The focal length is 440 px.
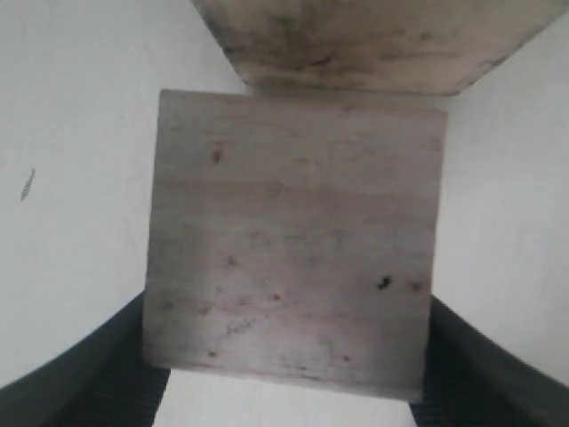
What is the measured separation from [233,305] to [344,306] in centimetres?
2.2

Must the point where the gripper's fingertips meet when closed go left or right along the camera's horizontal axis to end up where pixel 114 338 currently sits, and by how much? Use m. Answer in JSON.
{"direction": "left", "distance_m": 0.032}

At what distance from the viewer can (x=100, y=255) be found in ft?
0.575

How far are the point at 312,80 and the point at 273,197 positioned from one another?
80 millimetres

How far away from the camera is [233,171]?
0.087 metres

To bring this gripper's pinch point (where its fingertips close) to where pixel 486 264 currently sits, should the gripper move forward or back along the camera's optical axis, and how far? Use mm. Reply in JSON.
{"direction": "forward", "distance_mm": 40}

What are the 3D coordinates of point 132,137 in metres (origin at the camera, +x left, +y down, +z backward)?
(0.060, -0.023, -0.174)

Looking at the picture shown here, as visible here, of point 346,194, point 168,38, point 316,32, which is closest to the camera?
point 346,194

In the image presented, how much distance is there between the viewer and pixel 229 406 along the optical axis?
6.6cm

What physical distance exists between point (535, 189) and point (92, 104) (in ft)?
0.561

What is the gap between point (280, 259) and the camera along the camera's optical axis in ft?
0.282

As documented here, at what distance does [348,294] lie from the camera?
85mm

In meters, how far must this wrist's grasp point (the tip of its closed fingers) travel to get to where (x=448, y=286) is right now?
0.074

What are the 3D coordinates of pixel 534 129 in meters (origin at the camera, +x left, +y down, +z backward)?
(-0.090, -0.024, -0.159)

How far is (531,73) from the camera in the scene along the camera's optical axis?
0.521 feet

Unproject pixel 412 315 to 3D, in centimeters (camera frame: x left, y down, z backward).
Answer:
(-2.5, 2.3, -8.5)

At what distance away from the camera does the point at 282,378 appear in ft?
0.272

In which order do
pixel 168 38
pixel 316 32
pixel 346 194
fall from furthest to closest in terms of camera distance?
pixel 168 38 → pixel 316 32 → pixel 346 194

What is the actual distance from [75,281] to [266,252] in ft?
0.402

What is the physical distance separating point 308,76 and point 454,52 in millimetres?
49

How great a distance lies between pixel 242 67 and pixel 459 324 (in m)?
0.100

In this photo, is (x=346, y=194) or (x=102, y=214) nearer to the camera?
(x=346, y=194)

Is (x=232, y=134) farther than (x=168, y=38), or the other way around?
(x=168, y=38)

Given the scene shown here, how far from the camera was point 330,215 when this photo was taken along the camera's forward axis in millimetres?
85

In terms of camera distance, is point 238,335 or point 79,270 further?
point 79,270

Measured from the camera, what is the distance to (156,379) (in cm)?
10.1

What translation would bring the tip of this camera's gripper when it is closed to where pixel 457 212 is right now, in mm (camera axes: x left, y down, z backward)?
(-64, -26, -41)
